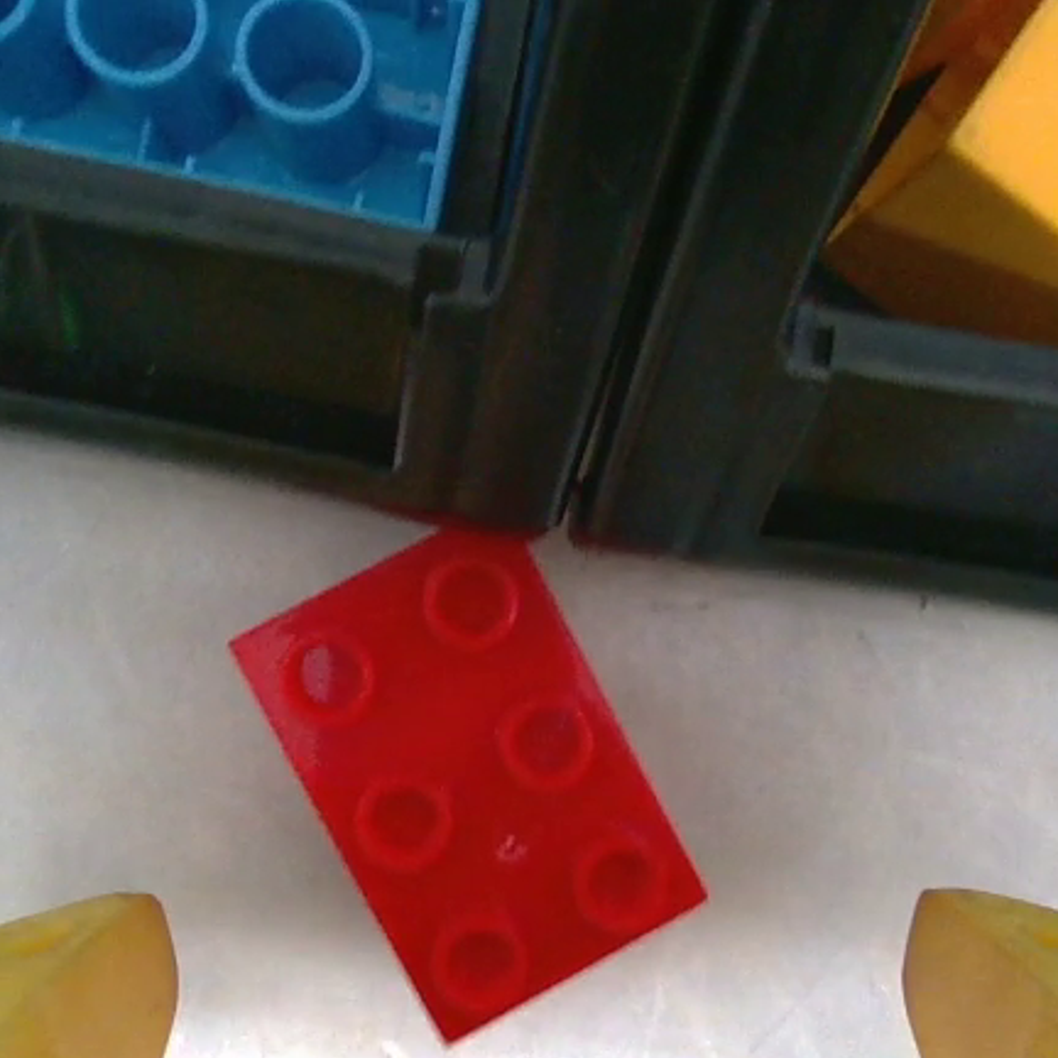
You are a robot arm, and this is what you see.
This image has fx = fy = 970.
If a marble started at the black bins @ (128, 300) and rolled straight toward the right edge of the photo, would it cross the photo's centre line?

Yes

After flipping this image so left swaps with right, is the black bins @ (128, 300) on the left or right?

Right

